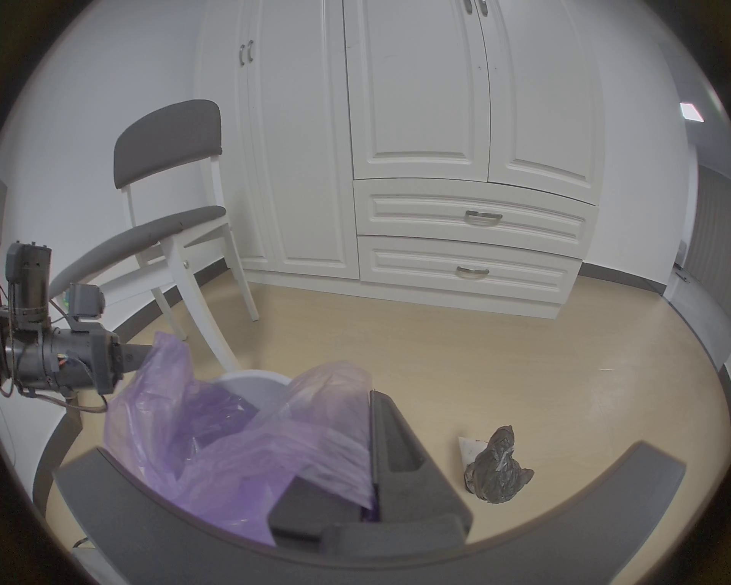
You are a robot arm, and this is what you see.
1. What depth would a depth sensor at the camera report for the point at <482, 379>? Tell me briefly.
Roughly 0.443 metres.
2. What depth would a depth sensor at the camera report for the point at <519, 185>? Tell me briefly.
Roughly 0.427 metres.
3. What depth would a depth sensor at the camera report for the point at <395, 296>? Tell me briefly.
Roughly 0.766 metres.
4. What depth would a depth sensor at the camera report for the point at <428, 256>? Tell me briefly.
Roughly 0.630 metres.
